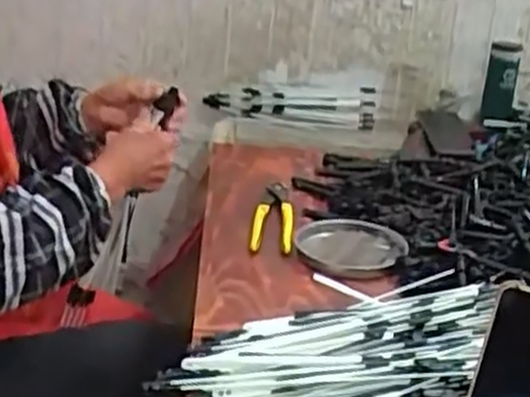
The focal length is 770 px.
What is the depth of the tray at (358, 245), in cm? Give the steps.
Edge pixels: (294, 242), (408, 247)
Real span across the line of sight ≈ 13.6 cm
Apparent span = √((408 − 294)² + (247 − 242)²) = 114 px
Depth = focal length × real span ÷ apparent span = 770 × 13.6 ÷ 114 = 91.9 cm
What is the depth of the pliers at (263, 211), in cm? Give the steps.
Edge pixels: (286, 188), (281, 254)
Real span across the line of sight ≈ 8.4 cm
Apparent span = √((286 − 281)² + (254 − 188)²) = 66 px
Depth = focal length × real span ÷ apparent span = 770 × 8.4 ÷ 66 = 98.0 cm
